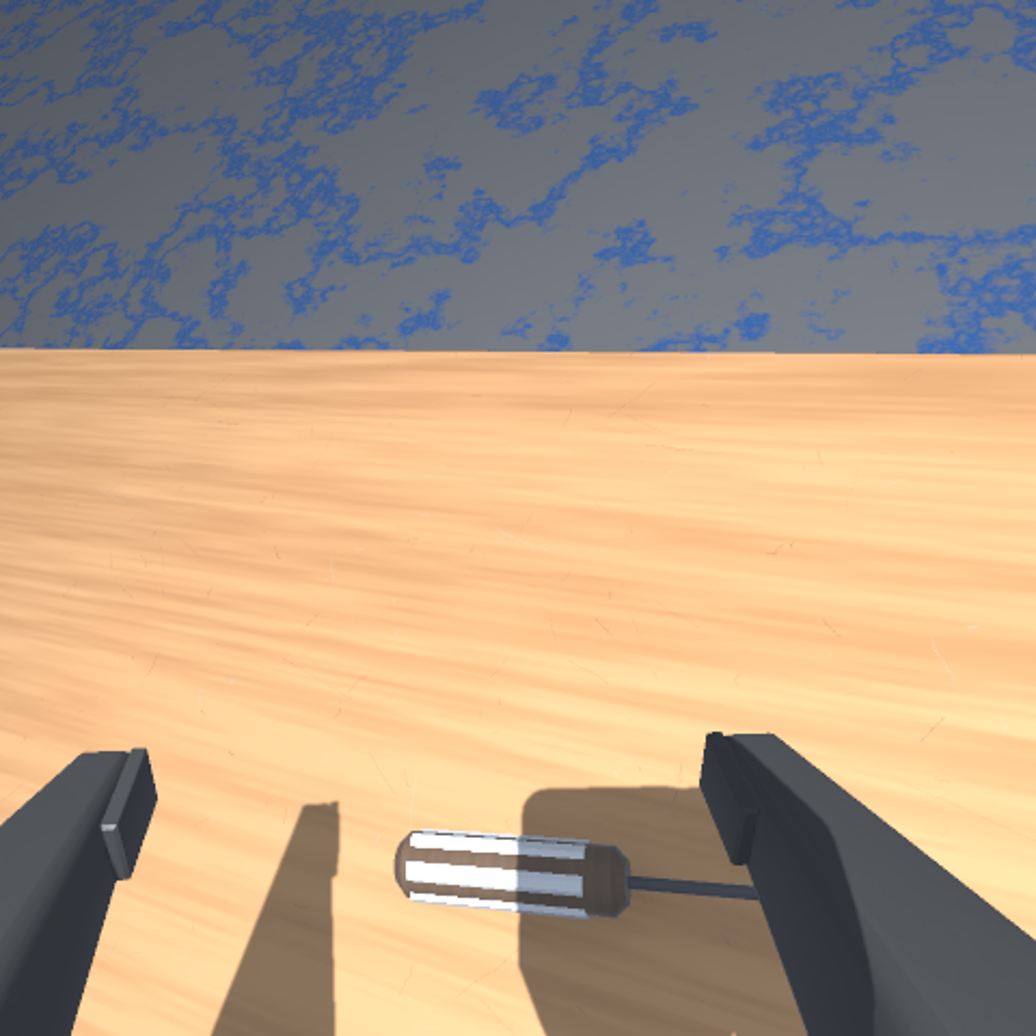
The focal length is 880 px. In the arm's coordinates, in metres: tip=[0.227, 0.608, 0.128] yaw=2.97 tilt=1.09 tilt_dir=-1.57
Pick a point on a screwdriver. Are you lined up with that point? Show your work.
Screwdriver: pixel (532, 875)
Going straight down, the gripper lands at: (585, 909)
Gap right in the image: about -0.012 m
Gap up in the image: about 0.009 m
Image right, in the arm's axes = (cos(yaw), sin(yaw)) = (cos(2.97), sin(2.97)) = (-0.985, 0.171)
Image up, in the arm's axes = (-sin(yaw), cos(yaw)) = (-0.171, -0.985)
Move = gap right * image right + gap up * image up = -0.012 * (-0.985, 0.171) + 0.009 * (-0.171, -0.985) = (0.010, -0.011) m
New position = tip + move = (0.227, 0.608) + (0.010, -0.011) = (0.237, 0.597) m
Distance to move = sqrt(0.010^2 + (-0.011)^2) = 0.015 m
Lined up (within 0.02 m)? 0.015 < 0.02, so yes
